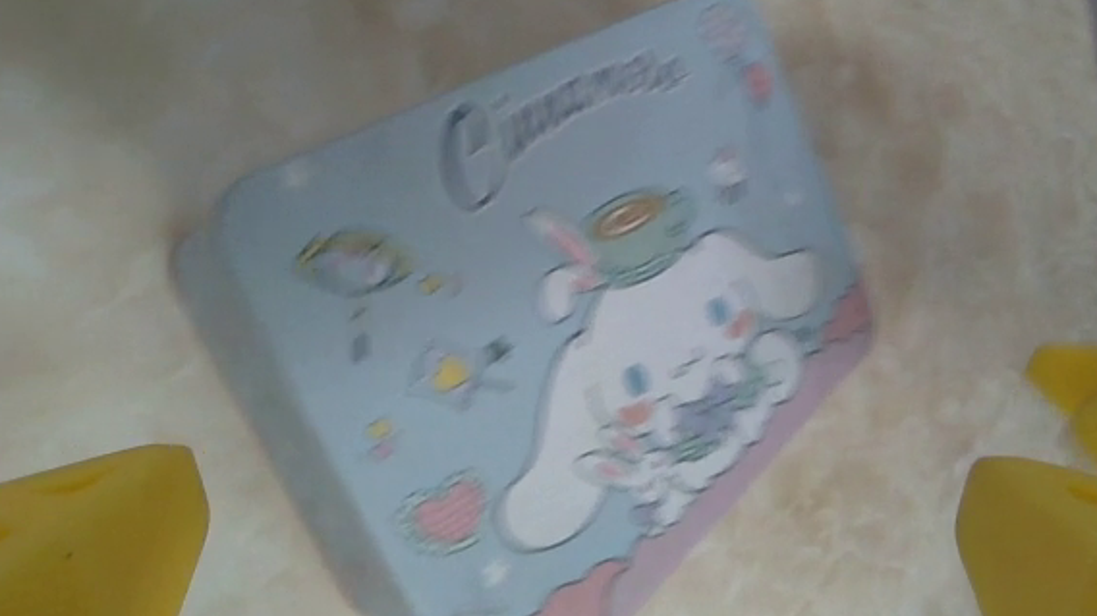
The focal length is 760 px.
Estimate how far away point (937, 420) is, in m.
0.40
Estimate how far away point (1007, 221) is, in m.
0.48
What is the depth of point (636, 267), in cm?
19.4
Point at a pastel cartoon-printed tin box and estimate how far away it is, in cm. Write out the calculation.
Position in the image: (518, 323)
Edge pixels: (447, 96), (652, 590)
Span in the image = √((652 - 447)² + (590 - 96)²) = 535 px
Real span ≈ 12.7 cm
Depth = focal length · real span / span in the image = 760 · 12.7 / 535 = 18.0 cm
